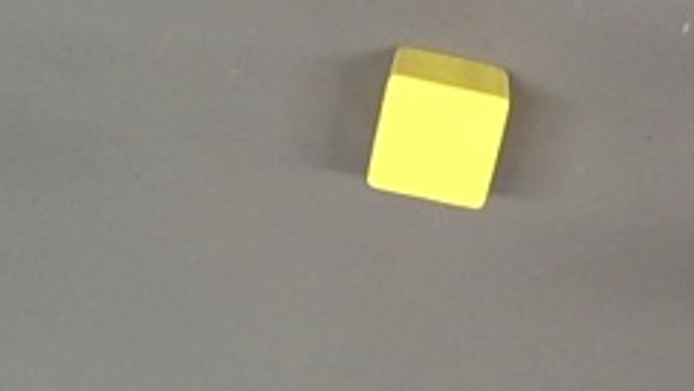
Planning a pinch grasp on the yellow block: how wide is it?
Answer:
5.3 cm
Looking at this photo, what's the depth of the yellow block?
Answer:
45.7 cm
